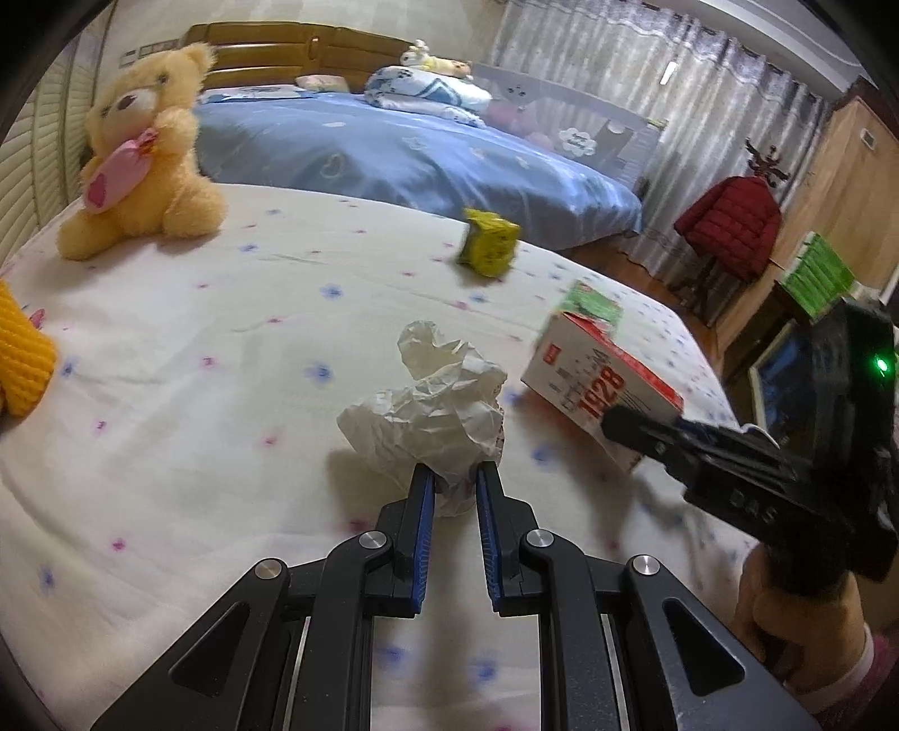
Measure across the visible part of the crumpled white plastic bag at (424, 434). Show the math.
Physical size: about 5.5 cm
Edges: (392, 477), (483, 357)
Apparent size = sqrt((483 - 392)^2 + (477 - 357)^2) = 151 px
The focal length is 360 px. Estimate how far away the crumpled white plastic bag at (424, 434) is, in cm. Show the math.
Depth = focal length * physical size / apparent size = 360 * 5.5 / 151 = 13.1 cm
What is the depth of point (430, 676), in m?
0.111
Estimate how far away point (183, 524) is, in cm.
11.7
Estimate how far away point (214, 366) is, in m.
0.176
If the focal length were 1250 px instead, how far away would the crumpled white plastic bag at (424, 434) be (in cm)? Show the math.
Depth = focal length * physical size / apparent size = 1250 * 5.5 / 151 = 45.5 cm
